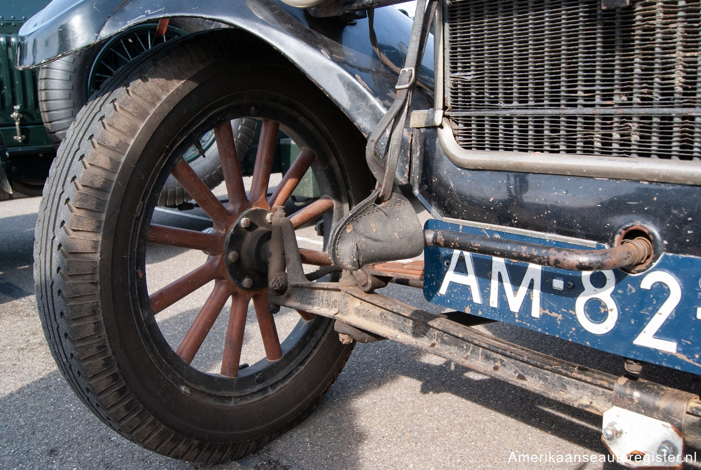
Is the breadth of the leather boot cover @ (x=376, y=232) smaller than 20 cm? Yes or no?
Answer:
yes
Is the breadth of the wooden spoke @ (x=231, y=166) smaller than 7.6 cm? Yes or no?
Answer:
yes
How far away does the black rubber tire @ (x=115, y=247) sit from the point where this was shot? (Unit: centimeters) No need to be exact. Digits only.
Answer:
153
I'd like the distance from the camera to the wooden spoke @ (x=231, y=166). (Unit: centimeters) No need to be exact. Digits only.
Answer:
179
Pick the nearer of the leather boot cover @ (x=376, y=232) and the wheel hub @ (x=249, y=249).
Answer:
leather boot cover
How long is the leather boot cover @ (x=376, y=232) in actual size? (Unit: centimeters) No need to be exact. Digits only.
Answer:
15
